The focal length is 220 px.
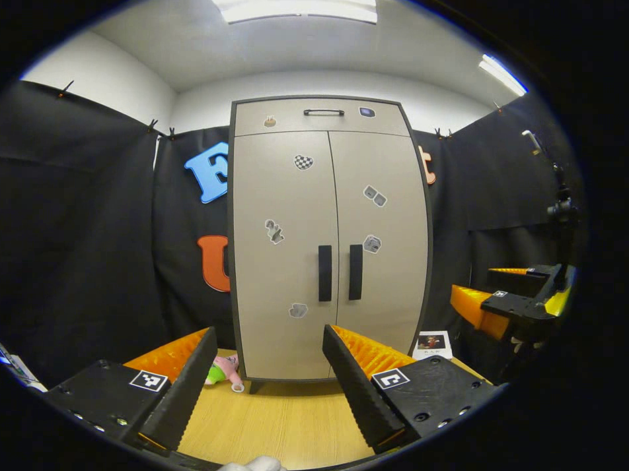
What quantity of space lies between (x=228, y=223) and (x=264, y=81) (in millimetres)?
1562

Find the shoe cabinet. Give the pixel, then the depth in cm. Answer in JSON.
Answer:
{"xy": [330, 242], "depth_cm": 53.4}

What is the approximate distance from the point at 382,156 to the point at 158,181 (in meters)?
1.07

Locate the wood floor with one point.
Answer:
(282, 427)

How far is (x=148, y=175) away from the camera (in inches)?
31.10

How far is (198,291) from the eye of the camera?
913 millimetres

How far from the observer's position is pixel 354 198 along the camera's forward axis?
54.2cm

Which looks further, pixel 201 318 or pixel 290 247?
pixel 201 318

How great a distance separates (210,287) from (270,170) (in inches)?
29.67

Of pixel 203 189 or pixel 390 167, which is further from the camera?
pixel 203 189

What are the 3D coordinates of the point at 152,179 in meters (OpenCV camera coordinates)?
(-0.842, -0.354, 0.849)

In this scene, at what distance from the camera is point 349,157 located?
1.789ft

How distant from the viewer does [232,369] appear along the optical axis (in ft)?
1.93

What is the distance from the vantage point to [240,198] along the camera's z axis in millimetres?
506

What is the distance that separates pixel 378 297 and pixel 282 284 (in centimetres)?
26.7

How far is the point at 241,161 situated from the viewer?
511 mm

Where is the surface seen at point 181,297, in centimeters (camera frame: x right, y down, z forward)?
(-67.4, 37.4, 89.0)

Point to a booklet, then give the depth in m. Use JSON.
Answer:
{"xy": [431, 343], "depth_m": 0.695}

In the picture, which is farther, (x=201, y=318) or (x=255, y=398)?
(x=201, y=318)

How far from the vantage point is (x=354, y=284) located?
531mm
